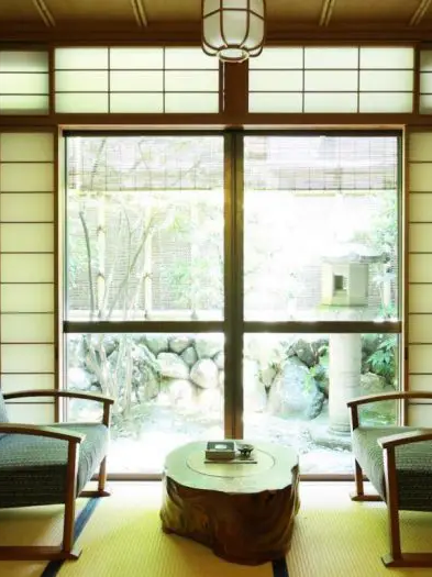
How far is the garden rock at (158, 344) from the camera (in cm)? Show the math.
Edges: (145, 344), (168, 344)
Physical size ≈ 16.2 cm
Apparent size = 168 - 145 = 23 px
Focal length ≈ 530 px
Distance = focal length · physical size / apparent size = 530 · 16.2 / 23 = 373.3 cm
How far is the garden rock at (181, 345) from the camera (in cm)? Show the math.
Edges: (168, 343), (191, 343)
Physical size ≈ 15.6 cm
Apparent size = 191 - 168 = 23 px
Distance = focal length · physical size / apparent size = 530 · 15.6 / 23 = 359.5 cm
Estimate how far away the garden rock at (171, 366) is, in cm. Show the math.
Edges: (159, 366), (188, 366)
Physical size ≈ 20.3 cm
Apparent size = 188 - 159 = 29 px
Distance = focal length · physical size / apparent size = 530 · 20.3 / 29 = 371.0 cm
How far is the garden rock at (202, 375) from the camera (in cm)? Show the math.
Edges: (204, 358), (204, 389)
Physical size ≈ 21.2 cm
Apparent size = 389 - 358 = 31 px
Distance = focal length · physical size / apparent size = 530 · 21.2 / 31 = 362.5 cm
